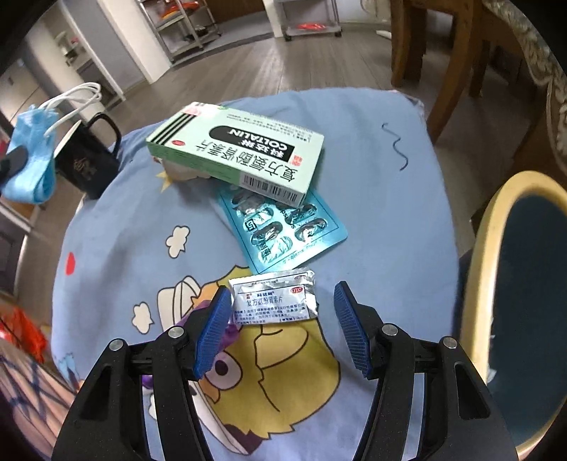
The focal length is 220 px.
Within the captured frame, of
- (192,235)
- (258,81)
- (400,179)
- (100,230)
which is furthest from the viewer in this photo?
(258,81)

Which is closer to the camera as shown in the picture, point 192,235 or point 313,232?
point 313,232

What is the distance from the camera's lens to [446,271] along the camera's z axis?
4.45 inches

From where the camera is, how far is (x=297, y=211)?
14.9cm

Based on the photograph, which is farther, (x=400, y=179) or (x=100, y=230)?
(x=100, y=230)

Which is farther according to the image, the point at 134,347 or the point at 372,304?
the point at 372,304

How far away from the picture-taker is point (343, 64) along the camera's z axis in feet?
2.200

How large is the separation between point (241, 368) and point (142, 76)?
2210mm

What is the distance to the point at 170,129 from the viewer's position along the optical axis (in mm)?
138

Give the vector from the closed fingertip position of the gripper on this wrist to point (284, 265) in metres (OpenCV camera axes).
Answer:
(-0.001, -0.017, 0.005)

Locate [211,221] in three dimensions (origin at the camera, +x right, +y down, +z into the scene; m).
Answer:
(-0.060, -0.011, 0.175)

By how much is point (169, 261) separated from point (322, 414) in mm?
167

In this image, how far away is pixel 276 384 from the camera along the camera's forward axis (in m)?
0.114

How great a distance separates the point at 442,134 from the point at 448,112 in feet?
0.452

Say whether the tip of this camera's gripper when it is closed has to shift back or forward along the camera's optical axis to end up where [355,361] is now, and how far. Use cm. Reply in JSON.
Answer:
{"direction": "back", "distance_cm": 5.3}

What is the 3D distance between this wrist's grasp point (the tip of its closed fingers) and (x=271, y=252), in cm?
2.9

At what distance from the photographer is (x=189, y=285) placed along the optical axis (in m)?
0.157

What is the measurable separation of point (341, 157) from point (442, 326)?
0.474 feet

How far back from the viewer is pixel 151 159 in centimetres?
23.4

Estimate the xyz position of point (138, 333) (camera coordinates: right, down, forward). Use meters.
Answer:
(-0.131, 0.089, 0.149)

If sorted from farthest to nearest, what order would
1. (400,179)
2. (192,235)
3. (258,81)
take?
(258,81), (192,235), (400,179)

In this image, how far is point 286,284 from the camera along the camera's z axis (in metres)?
0.122

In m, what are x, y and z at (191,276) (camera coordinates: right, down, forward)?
(-0.073, 0.033, 0.160)

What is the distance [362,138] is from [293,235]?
106 millimetres

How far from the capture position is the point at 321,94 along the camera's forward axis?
20.9 cm

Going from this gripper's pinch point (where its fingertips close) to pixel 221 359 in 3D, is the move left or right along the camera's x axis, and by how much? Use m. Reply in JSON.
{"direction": "left", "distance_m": 0.044}

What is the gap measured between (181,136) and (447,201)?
206 mm
